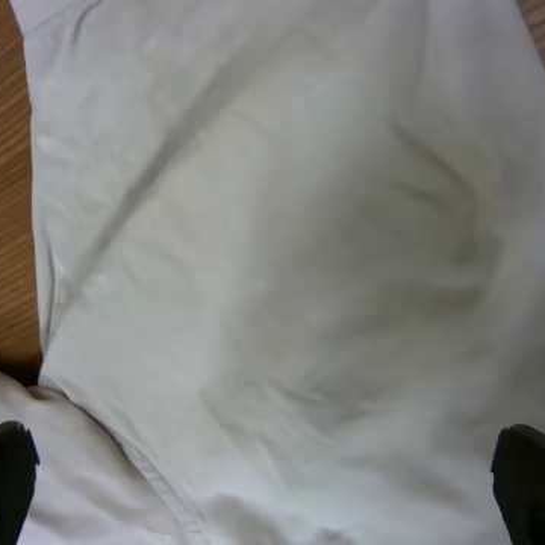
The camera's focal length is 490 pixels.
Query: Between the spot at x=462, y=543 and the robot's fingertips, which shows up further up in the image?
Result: the robot's fingertips
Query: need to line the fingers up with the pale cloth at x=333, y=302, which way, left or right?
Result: right
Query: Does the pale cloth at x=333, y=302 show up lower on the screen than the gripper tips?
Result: no
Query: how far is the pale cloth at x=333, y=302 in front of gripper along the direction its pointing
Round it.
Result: 5in
